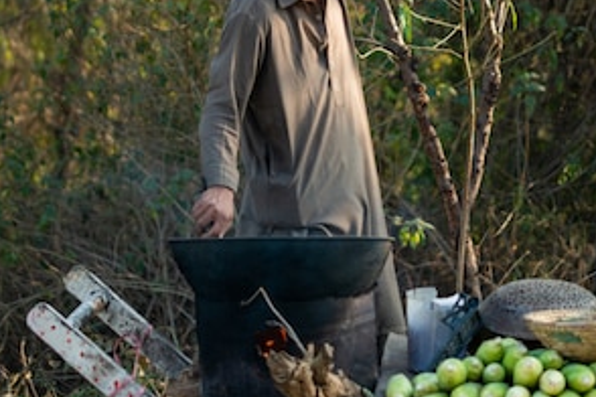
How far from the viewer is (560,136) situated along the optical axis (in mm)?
8474

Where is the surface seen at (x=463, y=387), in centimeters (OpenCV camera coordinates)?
(41, 47, 392)

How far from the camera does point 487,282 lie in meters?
8.10

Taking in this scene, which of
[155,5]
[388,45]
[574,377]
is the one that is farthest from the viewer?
[155,5]

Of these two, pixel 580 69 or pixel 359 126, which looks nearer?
pixel 359 126

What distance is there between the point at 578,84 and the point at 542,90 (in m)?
0.72

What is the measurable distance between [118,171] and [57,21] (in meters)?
1.39

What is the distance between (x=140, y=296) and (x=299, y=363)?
4.64m

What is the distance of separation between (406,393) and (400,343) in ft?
2.73

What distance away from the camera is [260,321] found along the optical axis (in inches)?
163

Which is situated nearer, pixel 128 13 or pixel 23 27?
pixel 128 13

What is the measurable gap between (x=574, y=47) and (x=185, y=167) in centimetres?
221

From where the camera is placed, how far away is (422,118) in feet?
20.4

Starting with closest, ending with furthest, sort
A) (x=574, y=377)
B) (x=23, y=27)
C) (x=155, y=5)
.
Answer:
(x=574, y=377)
(x=155, y=5)
(x=23, y=27)

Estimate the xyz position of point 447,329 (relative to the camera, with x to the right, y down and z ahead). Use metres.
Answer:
(0.44, 0.39, 4.66)

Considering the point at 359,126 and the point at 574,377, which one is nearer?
the point at 574,377

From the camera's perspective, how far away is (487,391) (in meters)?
3.88

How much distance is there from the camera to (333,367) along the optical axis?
169 inches

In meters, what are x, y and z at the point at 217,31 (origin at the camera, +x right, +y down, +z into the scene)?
(-0.44, -0.91, 8.64)

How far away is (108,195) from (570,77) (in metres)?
2.60

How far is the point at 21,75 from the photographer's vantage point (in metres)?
11.7

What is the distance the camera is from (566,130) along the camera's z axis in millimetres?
8448

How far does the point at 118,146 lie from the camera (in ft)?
29.7
